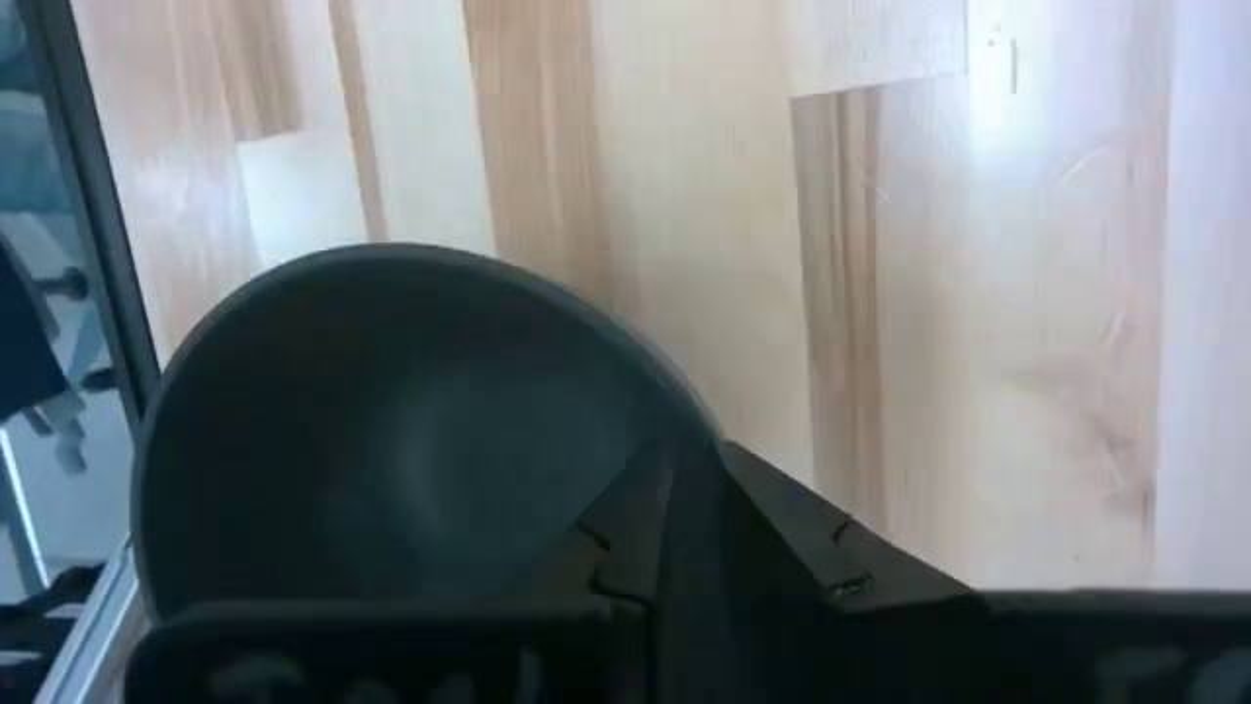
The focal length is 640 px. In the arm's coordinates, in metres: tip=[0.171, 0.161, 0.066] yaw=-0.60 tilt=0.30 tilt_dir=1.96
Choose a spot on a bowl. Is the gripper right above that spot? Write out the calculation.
Bowl: at (391, 487)
Spot straight below the gripper: (732, 367)
Error right in the picture ~ -0.090 m
Error up in the picture ~ -0.031 m
Picture right, in the arm's axes = (cos(yaw), sin(yaw)) = (cos(-0.60), sin(-0.60)) = (0.825, -0.565)
Picture up, in the arm's axes = (-sin(yaw), cos(yaw)) = (0.565, 0.825)
Move = error right * picture right + error up * picture up = -0.090 * (0.825, -0.565) + (-0.031) * (0.565, 0.825) = (-0.092, 0.025) m
New position = tip + move = (0.171, 0.161) + (-0.092, 0.025) = (0.079, 0.186) m
Distance to move = sqrt((-0.092)**2 + 0.025**2) = 0.095 m
Lined up (within 0.02 m)? 0.095 >= 0.02, so no
